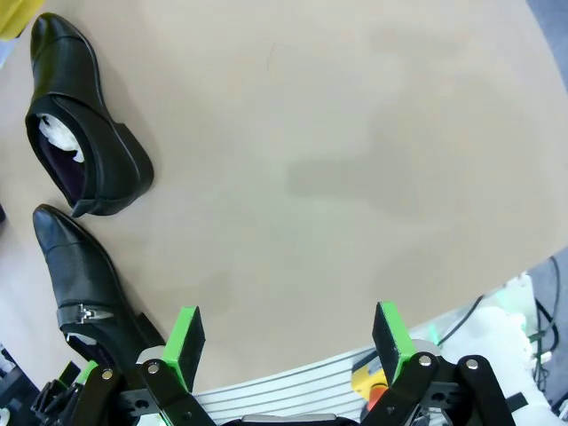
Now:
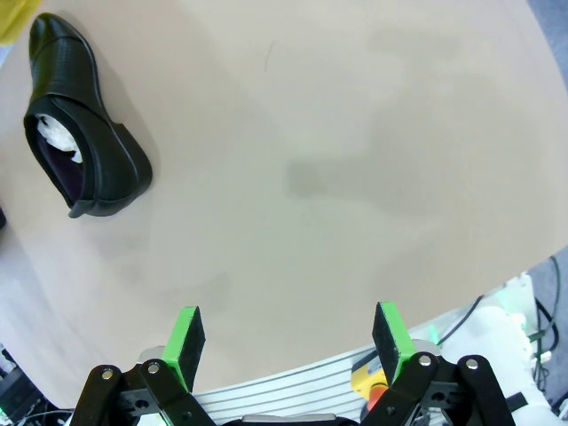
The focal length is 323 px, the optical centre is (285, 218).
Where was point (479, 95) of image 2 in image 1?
[480, 96]
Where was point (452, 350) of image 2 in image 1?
[452, 350]
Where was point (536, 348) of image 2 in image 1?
[536, 348]
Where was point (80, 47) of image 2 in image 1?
[82, 47]
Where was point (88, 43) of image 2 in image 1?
[89, 43]
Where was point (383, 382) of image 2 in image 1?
[383, 382]
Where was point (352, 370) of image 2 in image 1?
[353, 370]
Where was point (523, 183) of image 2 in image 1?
[523, 183]
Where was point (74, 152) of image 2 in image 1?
[75, 151]
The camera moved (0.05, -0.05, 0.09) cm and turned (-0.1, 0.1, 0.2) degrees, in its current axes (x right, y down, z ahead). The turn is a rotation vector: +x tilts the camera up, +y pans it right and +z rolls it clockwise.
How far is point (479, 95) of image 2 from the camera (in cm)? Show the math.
Match in image 1: (480, 96)
Lens distortion: too large to triangulate
Depth by eye ≈ 23.4 cm
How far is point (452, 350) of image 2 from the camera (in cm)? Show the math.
Match in image 1: (452, 350)
Lens distortion: too large to triangulate
Depth by eye ≈ 43.7 cm
